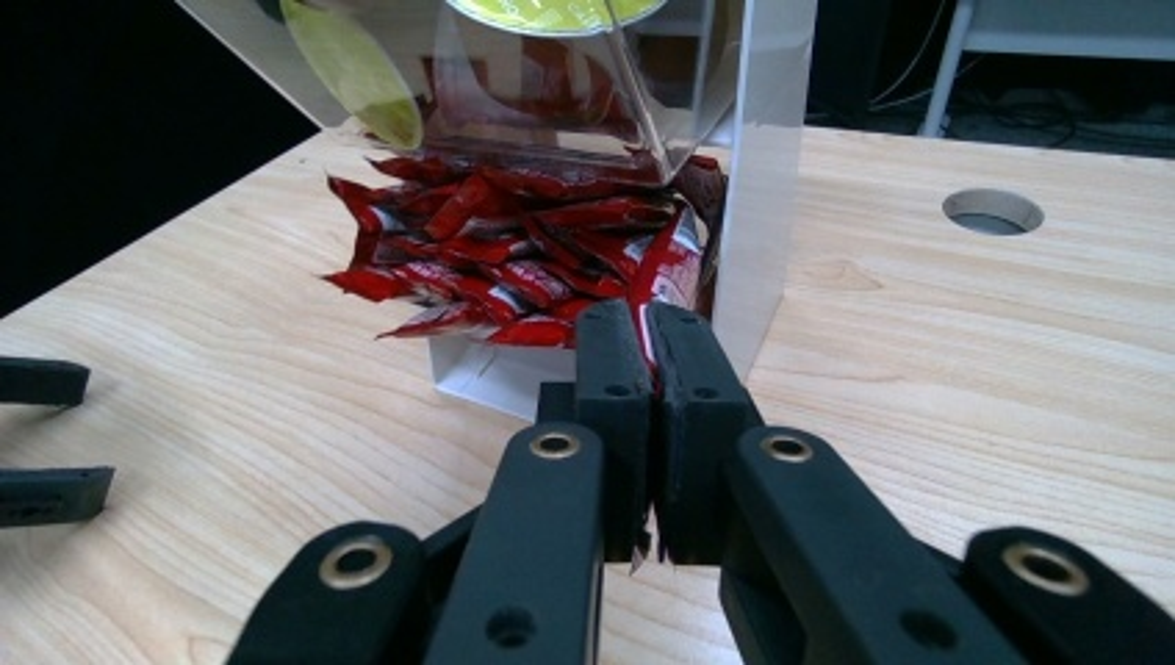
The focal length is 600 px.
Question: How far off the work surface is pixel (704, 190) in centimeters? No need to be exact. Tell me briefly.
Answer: It's 11 cm up.

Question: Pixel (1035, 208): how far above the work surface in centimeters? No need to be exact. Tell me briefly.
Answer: Its height is 0 cm.

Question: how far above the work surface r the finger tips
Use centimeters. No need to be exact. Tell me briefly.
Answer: I'd estimate 13 cm.

